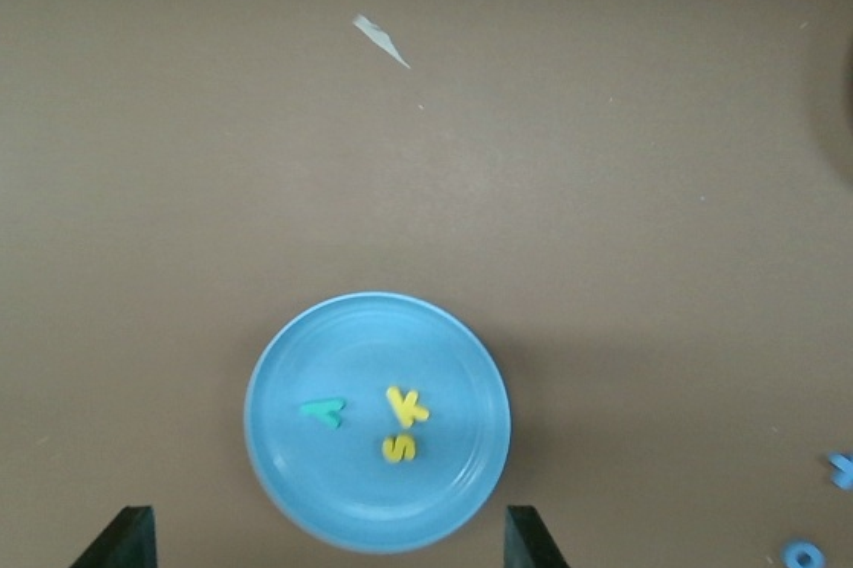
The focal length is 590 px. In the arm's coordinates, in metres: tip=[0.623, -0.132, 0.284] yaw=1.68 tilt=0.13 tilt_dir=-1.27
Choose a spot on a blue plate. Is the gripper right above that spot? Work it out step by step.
Blue plate: pixel (334, 489)
Spot straight below the gripper: (403, 334)
Offset right in the picture ≈ -0.053 m
Offset up in the picture ≈ -0.121 m
Picture right, in the arm's axes = (cos(yaw), sin(yaw)) = (cos(1.68), sin(1.68)) = (-0.109, 0.994)
Picture up, in the arm's axes = (-sin(yaw), cos(yaw)) = (-0.994, -0.109)
Move = offset right × picture right + offset up × picture up = -0.053 × (-0.109, 0.994) + (-0.121) × (-0.994, -0.109) = (0.126, -0.039) m
Goal = tip + move = (0.623, -0.132) + (0.126, -0.039) = (0.749, -0.171) m
Length of the move = √(0.126² + (-0.039)²) = 0.132 m
Lined up (within 0.02 m)? 0.132 ≥ 0.02, so no
